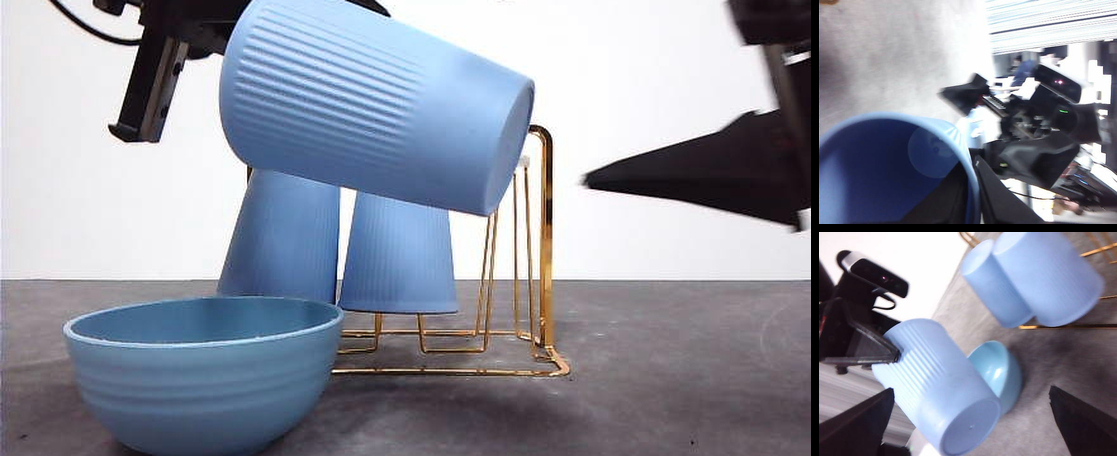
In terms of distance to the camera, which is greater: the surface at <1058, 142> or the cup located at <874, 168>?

The surface at <1058, 142>.

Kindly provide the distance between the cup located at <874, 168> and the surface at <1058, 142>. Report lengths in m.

Approximately 0.160 meters.

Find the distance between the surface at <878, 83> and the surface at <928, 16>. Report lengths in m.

Approximately 0.202 meters.

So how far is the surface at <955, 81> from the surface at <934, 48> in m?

Approximately 0.112 meters.

